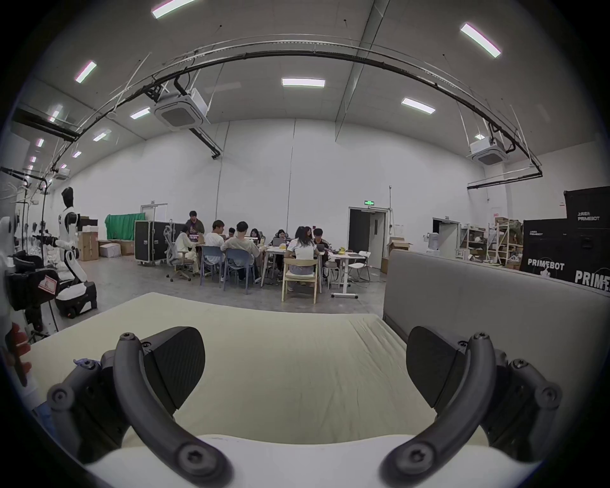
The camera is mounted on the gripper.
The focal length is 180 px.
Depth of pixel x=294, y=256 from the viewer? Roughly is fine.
298 cm
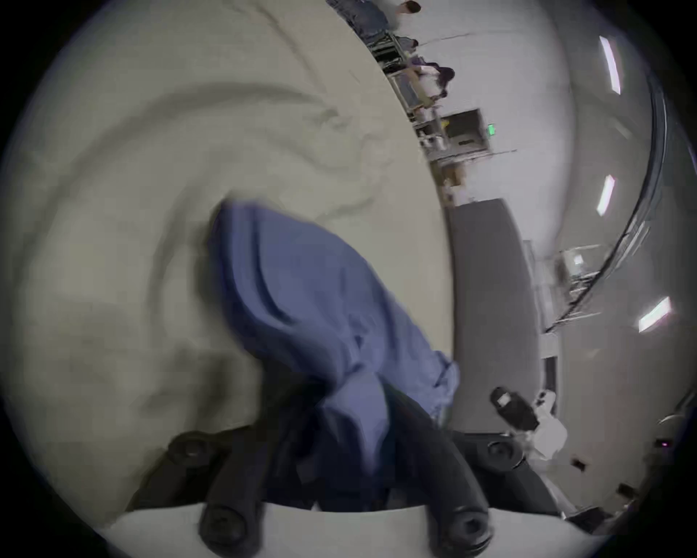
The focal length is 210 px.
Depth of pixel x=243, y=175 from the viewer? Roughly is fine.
12 cm
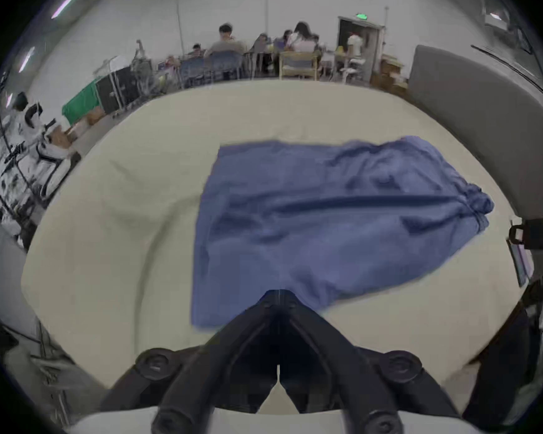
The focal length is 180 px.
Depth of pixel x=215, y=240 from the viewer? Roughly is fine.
23 cm
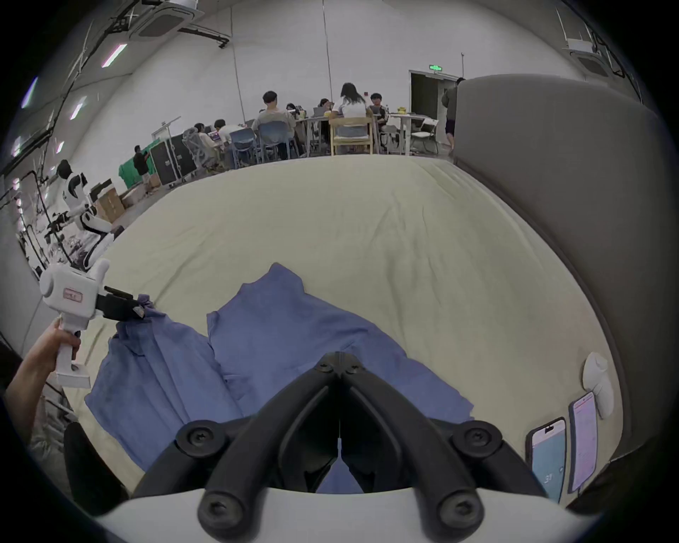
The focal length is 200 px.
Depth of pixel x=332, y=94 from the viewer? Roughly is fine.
393 cm
